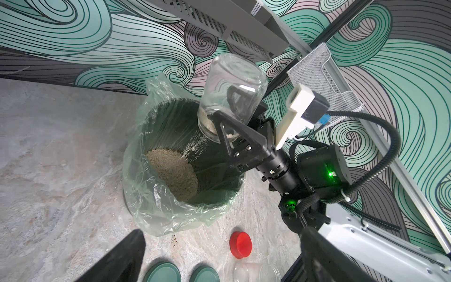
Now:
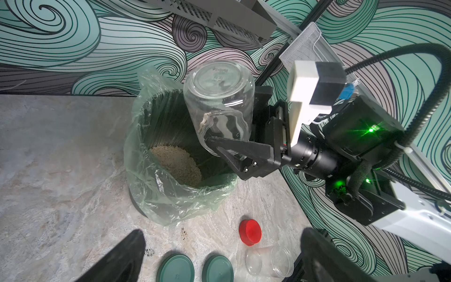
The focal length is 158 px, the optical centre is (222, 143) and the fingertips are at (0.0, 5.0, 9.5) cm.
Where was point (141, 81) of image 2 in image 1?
[149, 87]
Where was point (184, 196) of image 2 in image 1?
[181, 213]
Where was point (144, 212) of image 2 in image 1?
[138, 221]
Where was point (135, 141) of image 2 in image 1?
[136, 150]
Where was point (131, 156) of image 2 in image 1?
[131, 165]
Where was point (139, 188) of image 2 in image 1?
[135, 196]
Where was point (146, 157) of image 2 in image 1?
[147, 169]
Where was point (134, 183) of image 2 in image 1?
[131, 191]
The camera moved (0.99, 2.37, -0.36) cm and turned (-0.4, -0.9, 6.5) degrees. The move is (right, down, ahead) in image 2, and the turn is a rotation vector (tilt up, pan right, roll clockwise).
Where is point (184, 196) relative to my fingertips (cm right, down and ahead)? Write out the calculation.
Match in image 1: (181, 213)
Lens distortion: small
Corrected for the turn = (181, 213) rotated by (0.4, 0.9, -6.5) degrees = (192, 215)
Shift in y = 215 − 196 = 19 px
Pixels from centre = 215 − 143 = 72 px
Depth = (focal length × move down − pixels from centre × move ahead) / shift = (158 × 2.37 − 72 × (-0.36)) / 19 = (374.46 − (-25.92)) / 19 = 400.38 / 19 = 21.1 cm
Right of the camera ≈ -5.0 cm
Down from the camera ≈ 6.5 cm
Offset = (right, down, depth) − fingertips = (-5.0, 6.5, 21.1) − (0.0, 5.0, 9.5) = (-5.0, 1.5, 11.6) cm
Would the fingertips close on that exact spot? no
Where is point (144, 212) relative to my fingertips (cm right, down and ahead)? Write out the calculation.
Match in image 1: (138, 221)
Lens distortion: small
Corrected for the turn = (138, 221) rotated by (0.4, 0.9, -6.5) degrees = (151, 228)
Shift in y = 228 − 212 = 16 px
Pixels from centre = 228 − 143 = 85 px
Depth = (focal length × move down − pixels from centre × move ahead) / shift = (158 × 2.37 − 85 × (-0.36)) / 16 = (374.46 − (-30.6)) / 16 = 405.06 / 16 = 25.3 cm
Right of the camera ≈ -12.4 cm
Down from the camera ≈ 10.2 cm
Offset = (right, down, depth) − fingertips = (-12.4, 10.2, 25.3) − (0.0, 5.0, 9.5) = (-12.4, 5.2, 15.8) cm
Would the fingertips close on that exact spot? no
